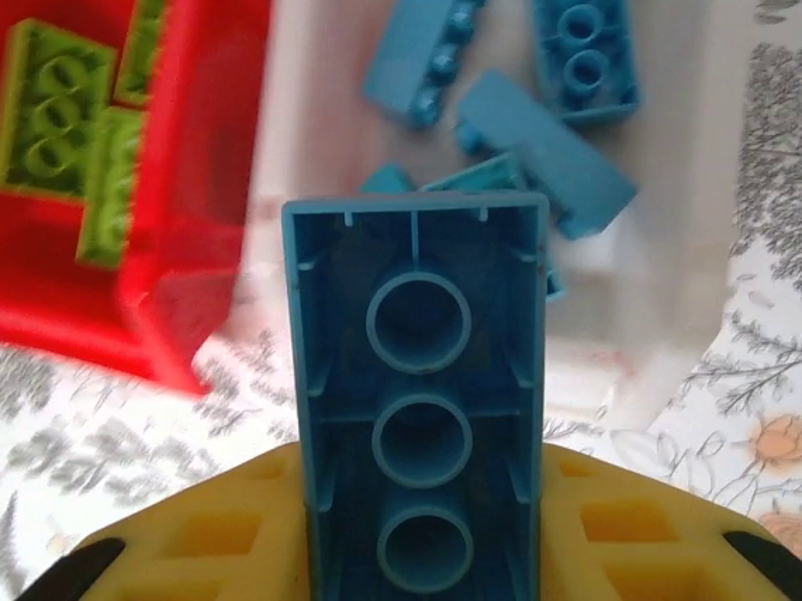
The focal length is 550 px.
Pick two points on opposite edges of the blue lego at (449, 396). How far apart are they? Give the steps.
True span ≈ 3.3 cm
Edges: (297, 396), (542, 396)
Span in the image = 542 − 297 = 245 px
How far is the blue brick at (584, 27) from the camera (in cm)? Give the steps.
True span ≈ 3.1 cm
Edges: (536, 34), (629, 21)
Span in the image = √((629 − 536)² + (34 − 21)²) = 94 px
Depth = focal length × true span ÷ span in the image = 550 × 3.1 ÷ 94 = 18.1 cm
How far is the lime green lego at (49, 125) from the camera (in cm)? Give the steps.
True span ≈ 6.5 cm
Edges: (39, 196), (64, 31)
Span in the image = √((64 − 39)² + (196 − 31)²) = 167 px
Depth = focal length × true span ÷ span in the image = 550 × 6.5 ÷ 167 = 21.4 cm
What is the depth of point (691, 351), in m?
0.138
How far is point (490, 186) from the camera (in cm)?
17.8
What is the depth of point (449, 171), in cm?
21.4
